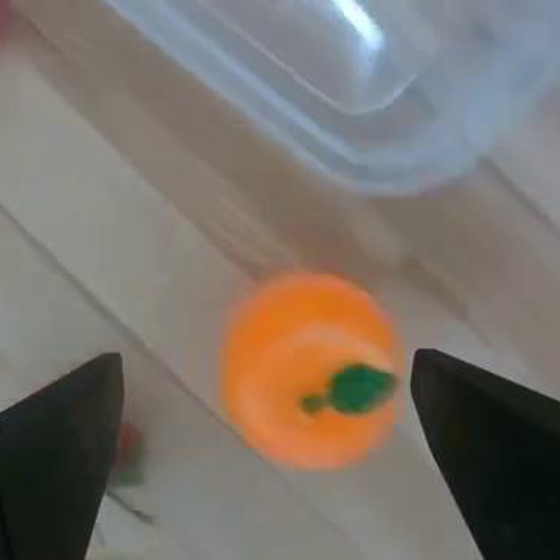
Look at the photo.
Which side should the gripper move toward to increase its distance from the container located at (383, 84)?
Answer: left
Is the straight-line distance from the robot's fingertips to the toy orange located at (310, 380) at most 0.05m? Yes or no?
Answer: Yes.
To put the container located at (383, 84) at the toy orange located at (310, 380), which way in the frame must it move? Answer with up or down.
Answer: down
